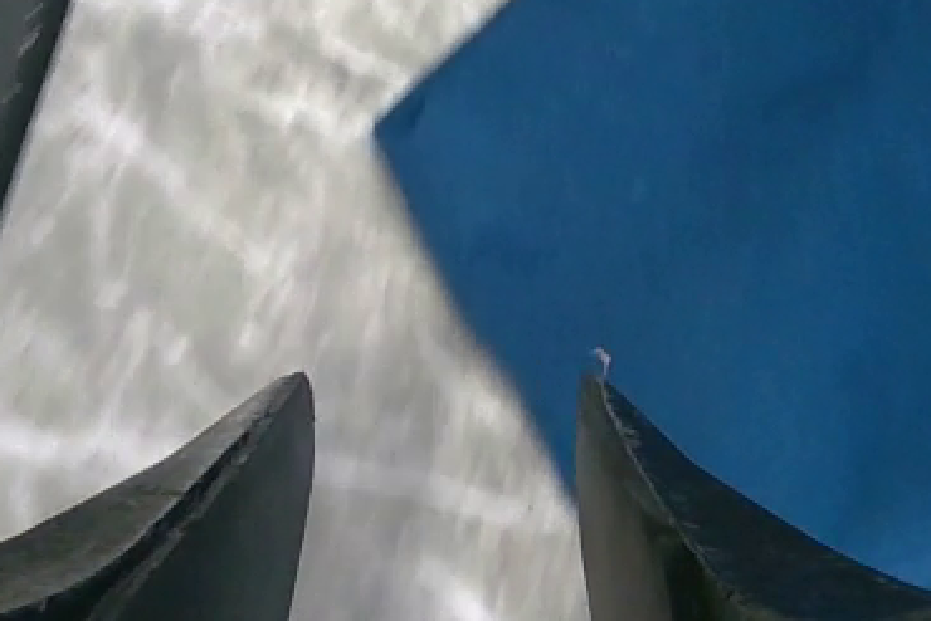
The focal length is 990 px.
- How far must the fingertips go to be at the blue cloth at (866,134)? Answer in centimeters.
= 10.9
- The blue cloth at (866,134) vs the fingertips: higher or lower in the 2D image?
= higher
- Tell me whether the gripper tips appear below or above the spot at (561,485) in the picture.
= above
